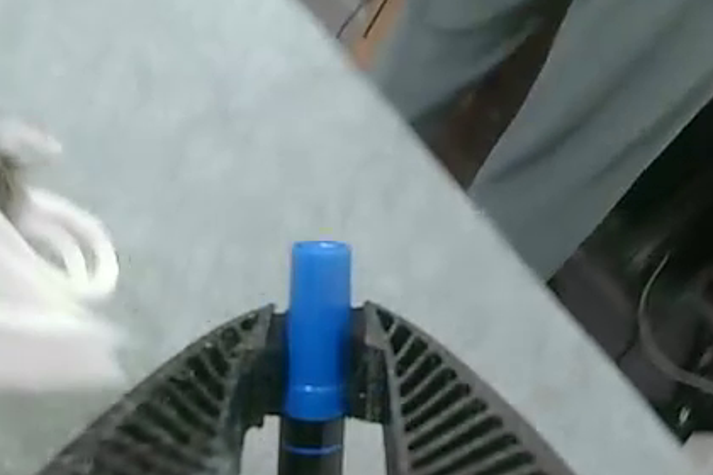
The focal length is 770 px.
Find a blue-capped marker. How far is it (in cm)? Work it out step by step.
Location: (318, 290)
Edge pixels: (280, 429), (342, 433)
Apparent size = sqrt((342 - 280)^2 + (433 - 429)^2) = 62 px
Actual size ≈ 1.1 cm
Distance from the camera = focal length * actual size / apparent size = 770 * 1.1 / 62 = 13.7 cm
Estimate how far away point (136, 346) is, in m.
0.41
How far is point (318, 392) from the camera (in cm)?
13.1
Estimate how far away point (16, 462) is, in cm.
35.9
